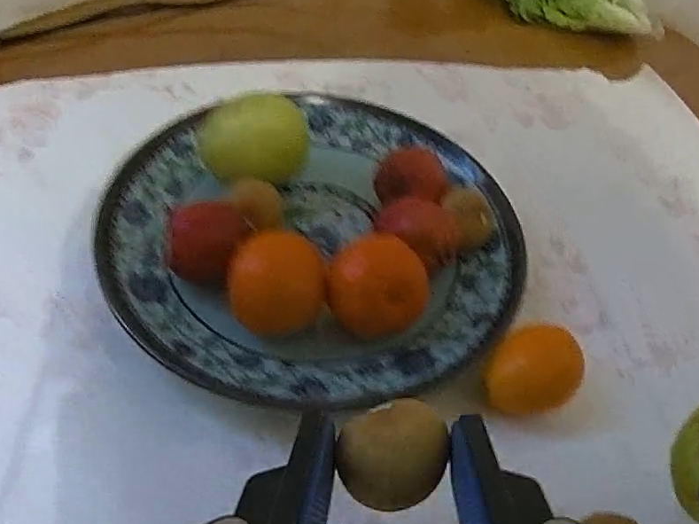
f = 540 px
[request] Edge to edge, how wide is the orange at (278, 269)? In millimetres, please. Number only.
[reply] 32
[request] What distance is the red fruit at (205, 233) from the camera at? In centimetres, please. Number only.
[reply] 17.8
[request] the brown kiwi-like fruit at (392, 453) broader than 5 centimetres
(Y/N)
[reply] N
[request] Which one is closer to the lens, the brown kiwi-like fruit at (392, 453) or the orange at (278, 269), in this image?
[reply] brown kiwi-like fruit
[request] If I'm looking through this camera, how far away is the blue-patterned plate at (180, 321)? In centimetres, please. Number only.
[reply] 18.2
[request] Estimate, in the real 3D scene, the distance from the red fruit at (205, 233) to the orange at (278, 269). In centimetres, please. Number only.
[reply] 3.2
